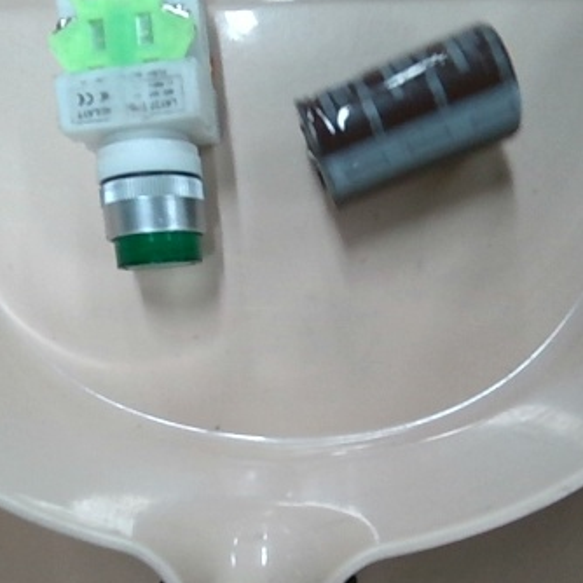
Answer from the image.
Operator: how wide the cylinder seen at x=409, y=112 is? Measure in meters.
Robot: Around 0.031 m, I'd say.
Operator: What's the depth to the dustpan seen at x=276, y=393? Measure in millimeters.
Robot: I'd estimate 224 mm.
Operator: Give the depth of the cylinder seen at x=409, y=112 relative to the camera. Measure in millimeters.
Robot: The depth is 192 mm.
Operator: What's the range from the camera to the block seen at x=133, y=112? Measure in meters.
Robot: Estimated at 0.196 m.
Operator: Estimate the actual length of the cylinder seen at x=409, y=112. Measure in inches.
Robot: close to 2.4 in
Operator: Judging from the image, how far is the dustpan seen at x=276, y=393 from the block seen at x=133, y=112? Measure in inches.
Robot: 3.8 in
